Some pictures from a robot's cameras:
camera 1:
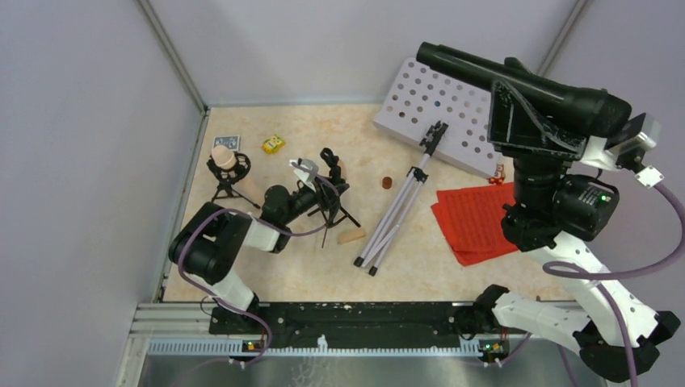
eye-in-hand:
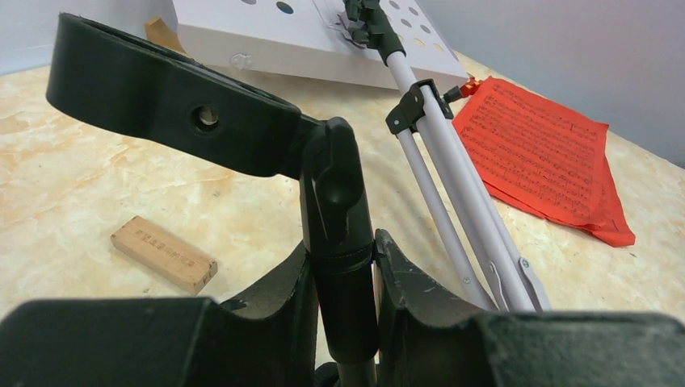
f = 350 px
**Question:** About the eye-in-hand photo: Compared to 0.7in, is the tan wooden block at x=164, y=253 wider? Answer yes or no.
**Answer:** Yes

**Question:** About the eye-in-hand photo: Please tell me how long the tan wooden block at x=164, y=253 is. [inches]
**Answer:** 3.1in

